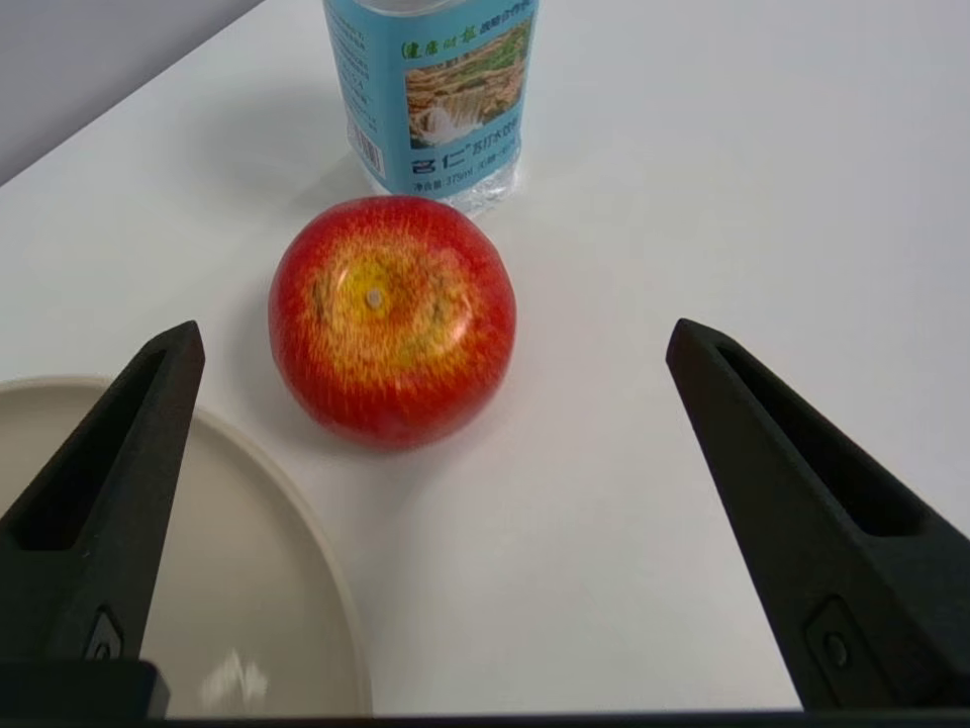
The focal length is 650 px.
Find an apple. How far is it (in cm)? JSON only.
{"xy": [394, 321], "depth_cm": 17.4}
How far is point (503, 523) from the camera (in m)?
0.218
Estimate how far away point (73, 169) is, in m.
0.284
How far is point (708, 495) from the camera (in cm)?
21.5
